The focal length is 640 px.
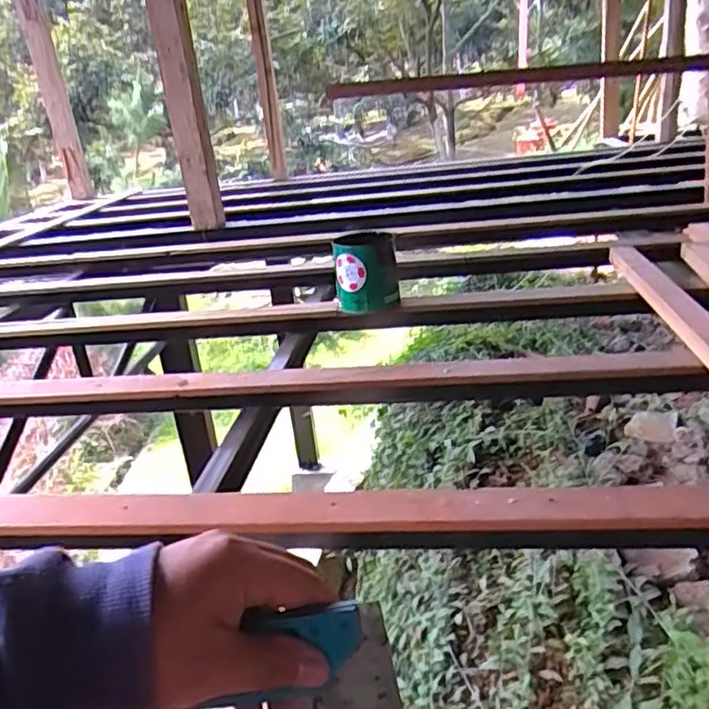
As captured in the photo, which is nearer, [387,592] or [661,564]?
[661,564]

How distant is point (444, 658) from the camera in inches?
81.98

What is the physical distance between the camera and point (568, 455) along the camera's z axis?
2.77 m

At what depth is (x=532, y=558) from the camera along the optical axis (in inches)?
87.31

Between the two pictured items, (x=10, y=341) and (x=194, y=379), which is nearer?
(x=194, y=379)

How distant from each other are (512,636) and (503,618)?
0.238ft

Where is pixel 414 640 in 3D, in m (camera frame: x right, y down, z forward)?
(0.213, 1.005, 2.236)

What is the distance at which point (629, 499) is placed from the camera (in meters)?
0.97

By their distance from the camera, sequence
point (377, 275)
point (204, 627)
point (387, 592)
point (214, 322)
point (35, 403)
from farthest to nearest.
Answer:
1. point (387, 592)
2. point (214, 322)
3. point (377, 275)
4. point (35, 403)
5. point (204, 627)

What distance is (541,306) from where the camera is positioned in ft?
6.17

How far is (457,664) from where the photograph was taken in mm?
2037

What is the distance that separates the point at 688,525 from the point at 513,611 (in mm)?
1358

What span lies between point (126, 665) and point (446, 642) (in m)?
2.06

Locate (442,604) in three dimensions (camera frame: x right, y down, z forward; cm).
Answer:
(31.6, 89.1, 227.0)

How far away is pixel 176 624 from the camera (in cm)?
26.7

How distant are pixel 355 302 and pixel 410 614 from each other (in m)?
1.23

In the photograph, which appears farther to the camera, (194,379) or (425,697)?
(425,697)

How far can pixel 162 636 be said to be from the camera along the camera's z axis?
264 mm

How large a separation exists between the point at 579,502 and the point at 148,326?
156.6 centimetres

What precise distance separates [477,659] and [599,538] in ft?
4.26

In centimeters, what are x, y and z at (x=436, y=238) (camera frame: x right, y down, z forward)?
(36.4, -51.8, 283.0)

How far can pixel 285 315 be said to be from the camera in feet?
6.64

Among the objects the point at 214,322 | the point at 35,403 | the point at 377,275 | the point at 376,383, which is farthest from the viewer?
the point at 214,322
